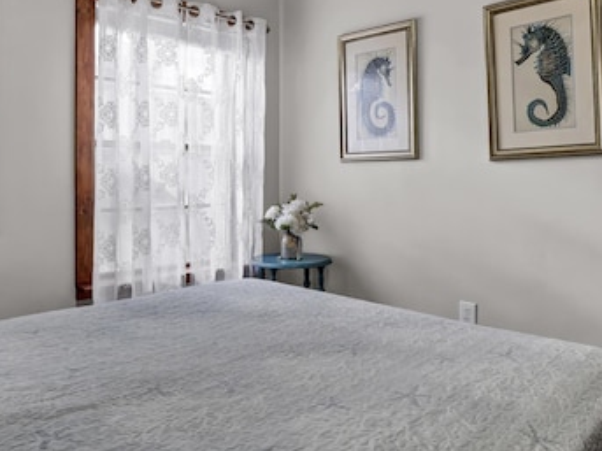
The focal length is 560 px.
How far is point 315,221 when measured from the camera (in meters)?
3.41

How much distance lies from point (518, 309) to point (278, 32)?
84.9 inches

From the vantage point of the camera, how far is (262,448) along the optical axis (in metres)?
0.89

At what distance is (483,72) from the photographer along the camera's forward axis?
2.64m

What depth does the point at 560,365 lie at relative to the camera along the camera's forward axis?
1.27m

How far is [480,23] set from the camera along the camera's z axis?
264 centimetres

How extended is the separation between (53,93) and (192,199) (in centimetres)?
86

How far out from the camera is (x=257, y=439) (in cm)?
92

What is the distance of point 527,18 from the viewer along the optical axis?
247 cm

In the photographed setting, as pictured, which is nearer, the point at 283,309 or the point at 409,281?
the point at 283,309

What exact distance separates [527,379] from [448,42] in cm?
201

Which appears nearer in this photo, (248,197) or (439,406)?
(439,406)

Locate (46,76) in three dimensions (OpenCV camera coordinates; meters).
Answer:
(-1.15, -0.67, 2.47)

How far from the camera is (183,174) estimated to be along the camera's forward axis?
294 centimetres

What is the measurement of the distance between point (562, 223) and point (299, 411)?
1.86 metres

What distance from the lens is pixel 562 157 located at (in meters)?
2.44

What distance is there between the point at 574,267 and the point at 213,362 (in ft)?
5.88

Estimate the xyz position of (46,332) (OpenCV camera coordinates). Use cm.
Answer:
(-70, 29, 155)

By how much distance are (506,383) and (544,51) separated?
180cm

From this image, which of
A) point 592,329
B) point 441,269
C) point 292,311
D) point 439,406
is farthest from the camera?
point 441,269

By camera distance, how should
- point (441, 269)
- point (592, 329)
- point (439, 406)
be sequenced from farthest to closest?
1. point (441, 269)
2. point (592, 329)
3. point (439, 406)

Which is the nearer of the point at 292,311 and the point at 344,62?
the point at 292,311

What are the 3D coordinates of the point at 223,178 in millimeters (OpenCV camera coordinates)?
(-432, -269, 3121)
